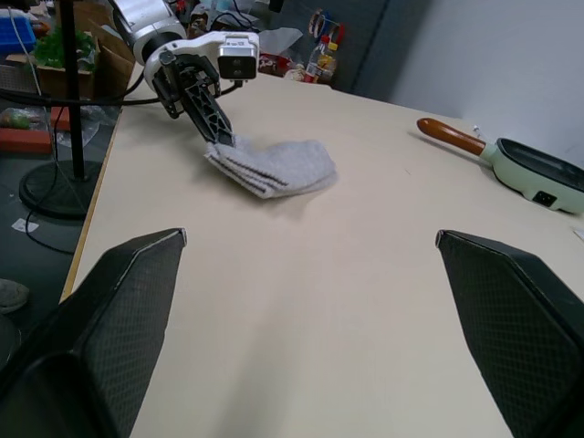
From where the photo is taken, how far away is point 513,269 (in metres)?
0.071

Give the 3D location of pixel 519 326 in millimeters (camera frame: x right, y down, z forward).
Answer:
(43, 21, 67)

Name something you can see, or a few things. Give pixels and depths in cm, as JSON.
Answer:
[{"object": "socks", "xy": [274, 165], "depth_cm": 35.9}]

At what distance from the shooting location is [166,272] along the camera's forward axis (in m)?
0.089

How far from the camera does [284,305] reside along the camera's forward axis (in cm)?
23.9

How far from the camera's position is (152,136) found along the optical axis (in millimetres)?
385

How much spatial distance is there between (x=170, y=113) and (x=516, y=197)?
0.523 metres

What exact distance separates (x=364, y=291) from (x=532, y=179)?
1.455 ft

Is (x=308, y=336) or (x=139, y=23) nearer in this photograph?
(x=308, y=336)

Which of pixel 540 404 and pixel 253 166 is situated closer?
pixel 540 404

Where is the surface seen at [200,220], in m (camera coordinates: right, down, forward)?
(-0.075, 0.005, 0.292)

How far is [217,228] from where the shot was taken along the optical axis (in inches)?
11.37

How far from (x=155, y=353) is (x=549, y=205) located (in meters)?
0.657

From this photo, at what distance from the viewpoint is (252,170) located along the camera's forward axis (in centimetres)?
32.8

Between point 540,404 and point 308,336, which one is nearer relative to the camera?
point 540,404

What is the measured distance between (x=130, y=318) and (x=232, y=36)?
1.142 feet

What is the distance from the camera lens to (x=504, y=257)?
0.243ft

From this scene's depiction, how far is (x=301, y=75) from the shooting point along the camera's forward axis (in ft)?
4.038
